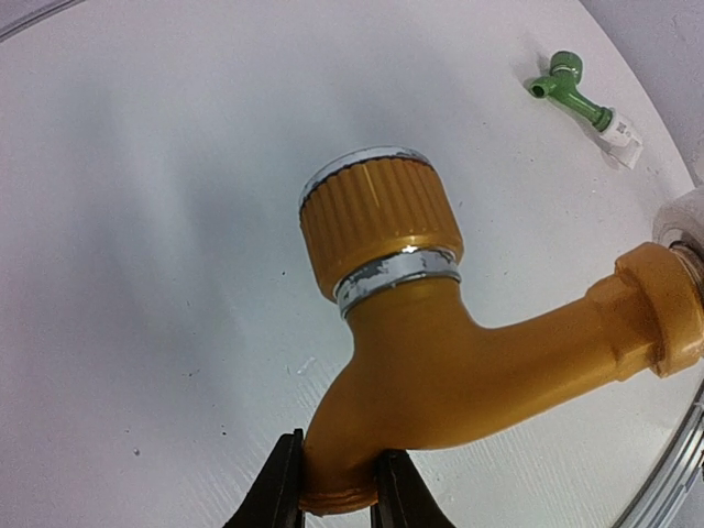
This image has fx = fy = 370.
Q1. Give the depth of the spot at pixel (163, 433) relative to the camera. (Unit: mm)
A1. Roughly 188 millimeters from the viewpoint.

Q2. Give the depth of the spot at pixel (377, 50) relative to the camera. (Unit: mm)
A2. Roughly 289 millimeters from the viewpoint.

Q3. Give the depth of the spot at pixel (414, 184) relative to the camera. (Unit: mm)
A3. Roughly 80 millimeters from the viewpoint.

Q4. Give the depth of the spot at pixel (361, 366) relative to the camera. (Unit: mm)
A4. Roughly 78 millimeters from the viewpoint.

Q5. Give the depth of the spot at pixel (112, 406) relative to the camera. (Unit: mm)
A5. Roughly 184 millimeters from the viewpoint.

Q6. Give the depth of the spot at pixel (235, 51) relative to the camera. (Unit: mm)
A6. Roughly 256 millimeters from the viewpoint.

